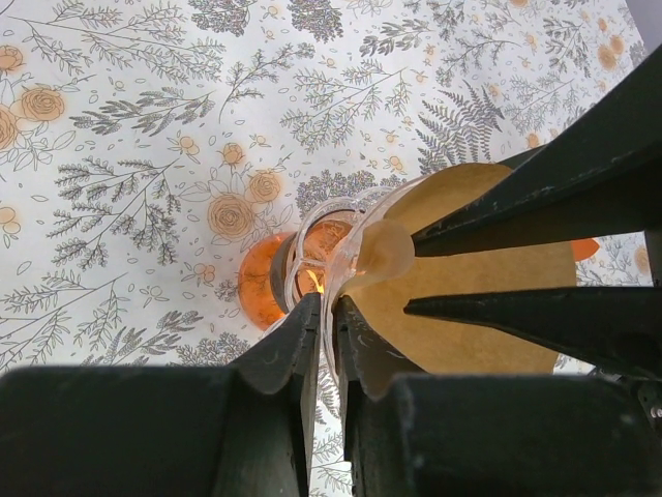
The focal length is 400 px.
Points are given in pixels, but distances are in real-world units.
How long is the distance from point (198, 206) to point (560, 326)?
0.296 m

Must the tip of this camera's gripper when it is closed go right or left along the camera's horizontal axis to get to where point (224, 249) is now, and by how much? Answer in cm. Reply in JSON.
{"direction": "left", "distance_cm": 8.8}

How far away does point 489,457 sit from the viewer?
30mm

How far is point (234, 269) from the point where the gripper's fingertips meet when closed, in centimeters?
20.4

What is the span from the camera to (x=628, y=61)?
0.616 m

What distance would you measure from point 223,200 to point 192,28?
0.158m

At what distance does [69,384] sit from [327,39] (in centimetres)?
43.8

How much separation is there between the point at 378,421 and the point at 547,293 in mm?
70

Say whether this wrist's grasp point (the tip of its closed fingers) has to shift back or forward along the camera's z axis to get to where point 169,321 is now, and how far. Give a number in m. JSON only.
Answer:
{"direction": "forward", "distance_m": 0.162}

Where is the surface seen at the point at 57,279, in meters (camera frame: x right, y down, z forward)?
(-0.198, 0.019, 0.287)

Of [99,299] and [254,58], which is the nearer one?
[99,299]

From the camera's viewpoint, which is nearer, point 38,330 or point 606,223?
point 606,223

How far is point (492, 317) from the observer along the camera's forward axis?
0.357ft

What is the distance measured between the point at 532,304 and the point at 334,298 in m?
0.062

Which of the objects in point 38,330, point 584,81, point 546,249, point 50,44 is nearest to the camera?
point 546,249

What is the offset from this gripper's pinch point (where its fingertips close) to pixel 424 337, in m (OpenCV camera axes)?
(0.037, 0.013, 0.004)

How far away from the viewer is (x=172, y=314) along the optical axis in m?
0.313

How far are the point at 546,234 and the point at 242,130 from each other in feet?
0.964

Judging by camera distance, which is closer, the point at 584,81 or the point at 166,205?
the point at 166,205

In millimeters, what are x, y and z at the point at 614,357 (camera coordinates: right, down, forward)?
(59, 22, 83)

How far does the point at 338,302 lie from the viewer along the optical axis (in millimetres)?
135

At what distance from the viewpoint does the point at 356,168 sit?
397 millimetres

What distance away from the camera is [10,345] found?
27.1 centimetres

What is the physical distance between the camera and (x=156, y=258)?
31.5cm

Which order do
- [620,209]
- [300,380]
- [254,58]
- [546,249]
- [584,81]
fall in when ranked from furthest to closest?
[584,81] → [254,58] → [546,249] → [620,209] → [300,380]

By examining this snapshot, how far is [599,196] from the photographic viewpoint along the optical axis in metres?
0.095

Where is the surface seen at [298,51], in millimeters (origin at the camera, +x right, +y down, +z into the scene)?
(-33, -197, 392)
